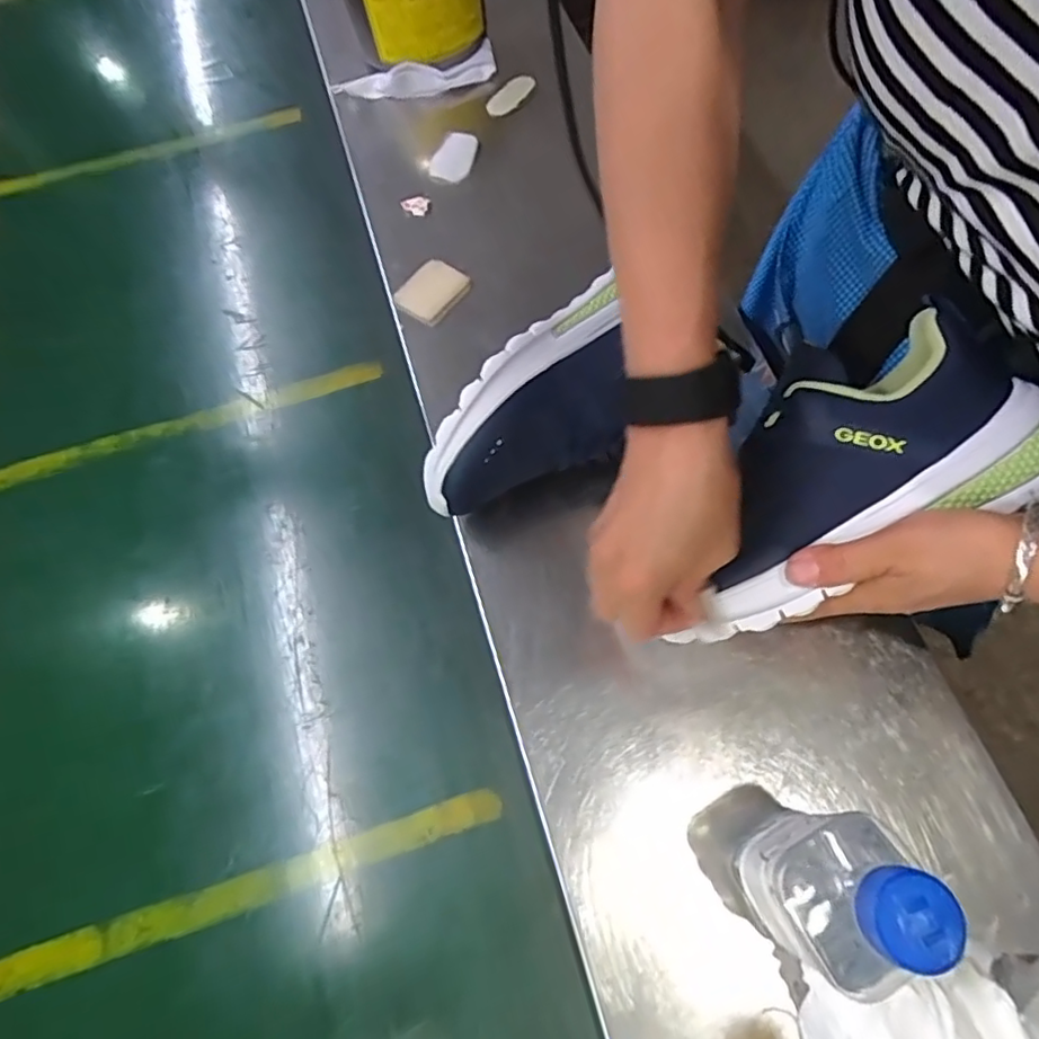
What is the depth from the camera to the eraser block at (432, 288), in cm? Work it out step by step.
Edge pixels: (454, 267), (407, 316)
Physical size across the view ≈ 5.8 cm
Size in pixels = √((454 − 407)² + (316 − 267)²) = 68 px
Focal length ≈ 660 px
Depth = focal length × physical size / size in pixels = 660 × 5.8 / 68 = 56.3 cm
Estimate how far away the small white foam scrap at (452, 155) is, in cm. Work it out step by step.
Edge pixels: (463, 132), (443, 183)
Physical size across the view ≈ 5.2 cm
Size in pixels = √((463 − 443)² + (183 − 132)²) = 55 px
Depth = focal length × physical size / size in pixels = 660 × 5.2 / 55 = 62.4 cm
